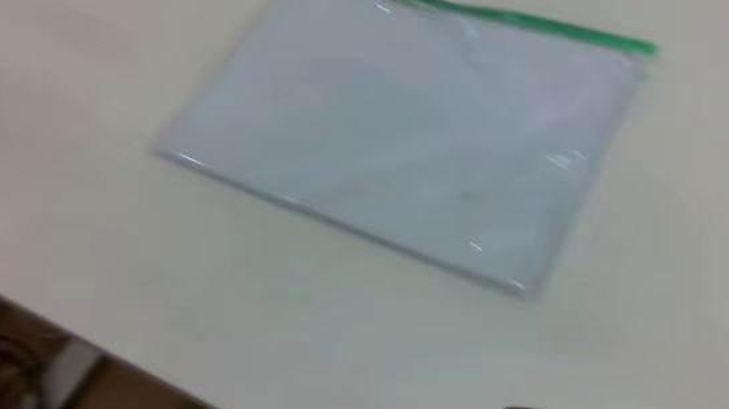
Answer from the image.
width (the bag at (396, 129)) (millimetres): 305
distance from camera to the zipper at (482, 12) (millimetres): 674
